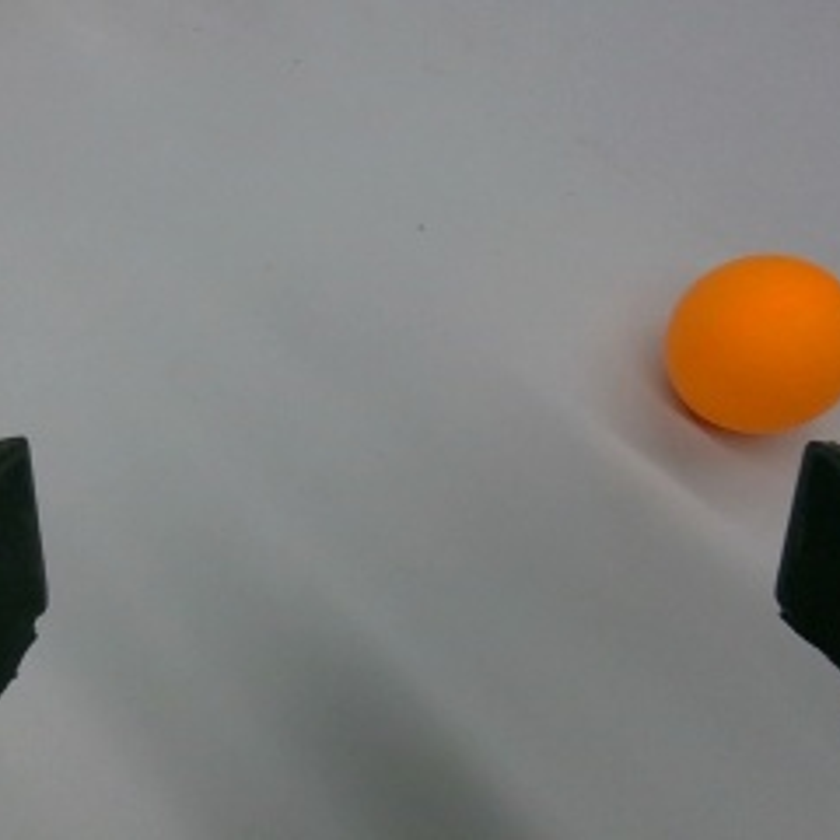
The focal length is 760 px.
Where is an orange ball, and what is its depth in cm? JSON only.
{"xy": [768, 344], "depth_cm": 15.6}
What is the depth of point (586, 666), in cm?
15.7
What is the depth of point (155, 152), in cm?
22.4
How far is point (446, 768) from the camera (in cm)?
14.8
